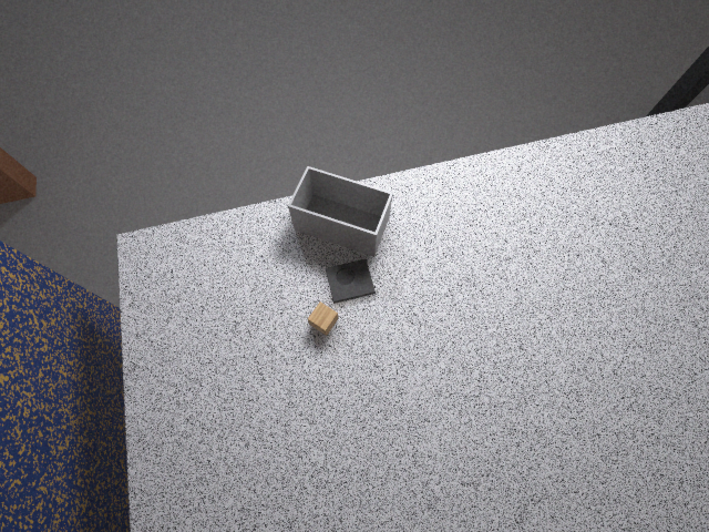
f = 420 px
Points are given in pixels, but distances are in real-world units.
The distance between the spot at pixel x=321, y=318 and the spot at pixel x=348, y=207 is 0.206m.
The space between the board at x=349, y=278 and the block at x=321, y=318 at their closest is 0.016m.
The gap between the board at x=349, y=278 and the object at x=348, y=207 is 0.011m.
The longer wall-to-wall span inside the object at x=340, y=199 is 0.133m.
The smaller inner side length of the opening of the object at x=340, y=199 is 0.069m.
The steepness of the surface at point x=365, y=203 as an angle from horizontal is 90°.
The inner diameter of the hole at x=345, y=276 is 0.029m.
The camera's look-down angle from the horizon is 67°.
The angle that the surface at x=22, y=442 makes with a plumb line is 0°.
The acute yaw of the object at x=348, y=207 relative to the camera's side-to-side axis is 20°.
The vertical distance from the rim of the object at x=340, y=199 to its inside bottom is 0.074m.
